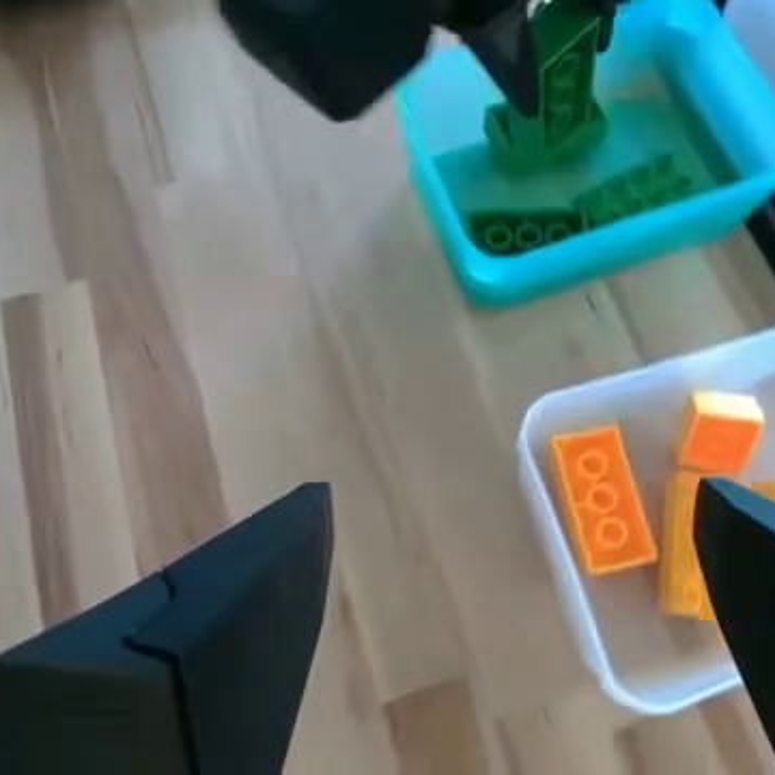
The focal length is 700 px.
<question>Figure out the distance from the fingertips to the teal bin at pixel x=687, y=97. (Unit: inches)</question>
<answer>Looks like 15.5in.</answer>
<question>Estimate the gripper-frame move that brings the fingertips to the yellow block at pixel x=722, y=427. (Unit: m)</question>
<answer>The gripper should go 0.115m right, 0.076m down and 0.206m forward.</answer>
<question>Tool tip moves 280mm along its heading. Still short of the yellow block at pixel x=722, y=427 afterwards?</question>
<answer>No.</answer>
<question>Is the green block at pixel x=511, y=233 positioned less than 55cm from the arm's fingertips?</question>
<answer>Yes.</answer>
